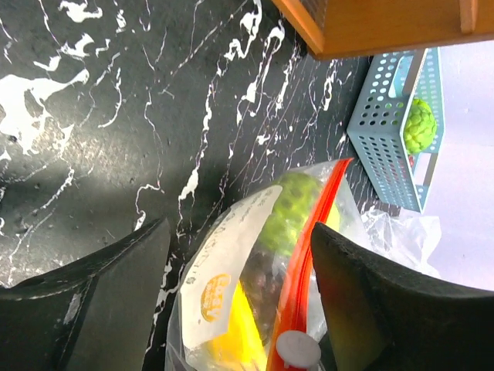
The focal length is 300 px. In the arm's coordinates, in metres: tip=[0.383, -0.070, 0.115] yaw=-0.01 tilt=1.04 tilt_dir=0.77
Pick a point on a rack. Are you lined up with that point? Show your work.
Rack: pixel (386, 23)
Spot straight below the gripper: (130, 195)
Error right in the picture ≈ 0.229 m
Error up in the picture ≈ 0.143 m
Picture right, in the arm's axes = (cos(yaw), sin(yaw)) = (cos(-0.01), sin(-0.01)) = (1.000, -0.010)
Picture up, in the arm's axes = (-sin(yaw), cos(yaw)) = (0.010, 1.000)
Move = error right × picture right + error up × picture up = 0.229 × (1.000, -0.010) + 0.143 × (0.010, 1.000) = (0.230, 0.141) m
Goal = tip + move = (0.383, -0.070) + (0.230, 0.141) = (0.613, 0.071) m
Length of the move = √(0.230² + 0.141²) = 0.270 m
Lined up (within 0.02 m)? 0.270 ≥ 0.02, so no
